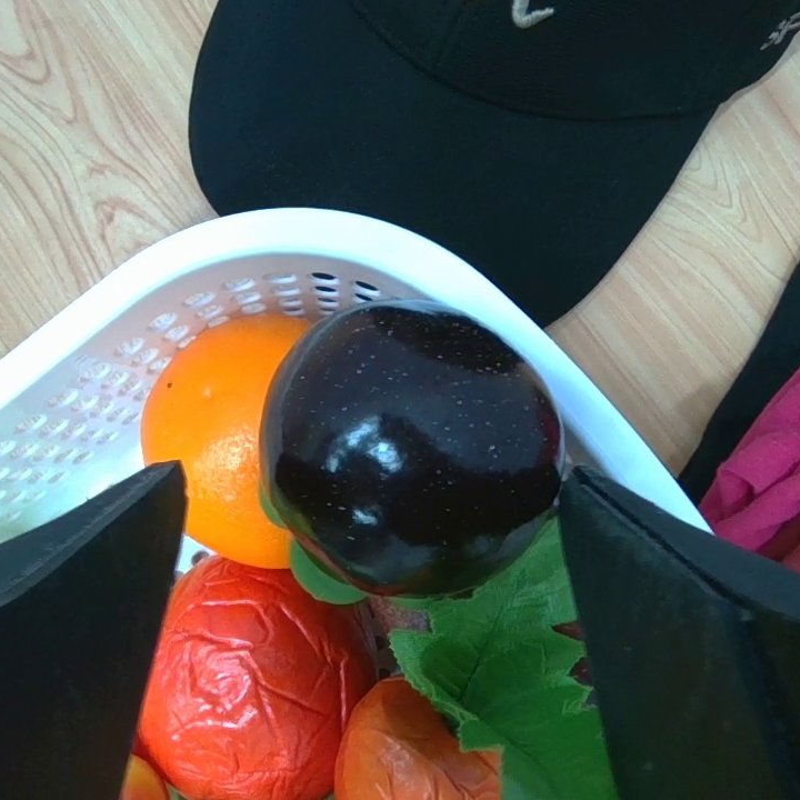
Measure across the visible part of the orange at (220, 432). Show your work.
Real size: about 6.4 cm
Edge pixels: (211, 550), (230, 320)
Size in the image = sqrt((230 - 211)^2 + (550 - 320)^2) = 231 px
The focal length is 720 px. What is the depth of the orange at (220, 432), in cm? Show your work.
Depth = focal length * real size / size in the image = 720 * 6.4 / 231 = 19.9 cm
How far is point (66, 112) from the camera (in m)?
0.26
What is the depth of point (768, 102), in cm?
25.1
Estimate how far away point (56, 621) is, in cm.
9.2
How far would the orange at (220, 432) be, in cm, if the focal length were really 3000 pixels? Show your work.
Depth = focal length * real size / size in the image = 3000 * 6.4 / 231 = 83.1 cm
